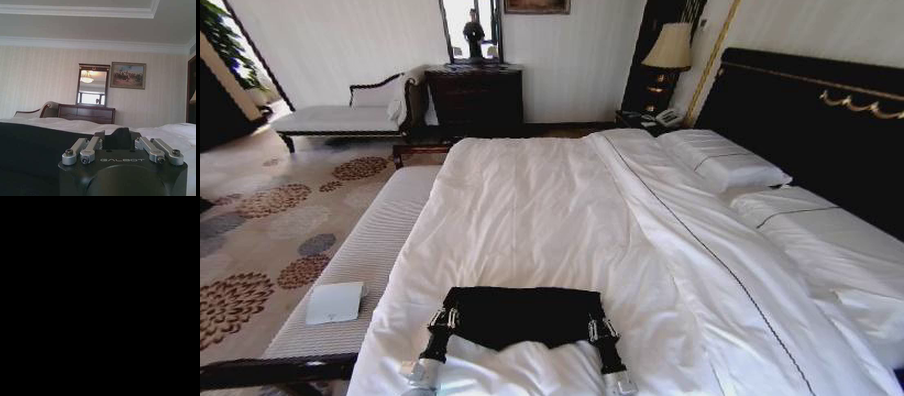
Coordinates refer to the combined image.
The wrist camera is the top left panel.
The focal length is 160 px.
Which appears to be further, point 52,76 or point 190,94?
point 52,76

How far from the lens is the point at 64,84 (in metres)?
3.874

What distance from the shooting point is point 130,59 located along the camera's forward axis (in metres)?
3.735

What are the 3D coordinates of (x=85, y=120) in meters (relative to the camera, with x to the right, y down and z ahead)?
(-0.240, 0.441, 3.190)

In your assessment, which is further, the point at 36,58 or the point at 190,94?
the point at 36,58

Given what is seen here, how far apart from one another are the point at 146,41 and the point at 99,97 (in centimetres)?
169.6

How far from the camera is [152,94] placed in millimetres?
3563

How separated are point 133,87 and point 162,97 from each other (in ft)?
2.260

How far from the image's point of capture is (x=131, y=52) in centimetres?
375.3

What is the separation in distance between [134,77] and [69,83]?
5.029ft

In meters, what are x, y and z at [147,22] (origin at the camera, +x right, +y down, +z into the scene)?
(0.930, -1.408, 2.907)

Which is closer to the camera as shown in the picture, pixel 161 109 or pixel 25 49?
pixel 161 109

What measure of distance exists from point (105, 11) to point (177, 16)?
1.260 m

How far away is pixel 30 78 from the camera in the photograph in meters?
4.008

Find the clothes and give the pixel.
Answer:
[21, 147]

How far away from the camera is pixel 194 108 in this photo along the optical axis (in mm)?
3233

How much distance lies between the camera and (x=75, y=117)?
10.646ft

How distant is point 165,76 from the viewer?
357.0 cm
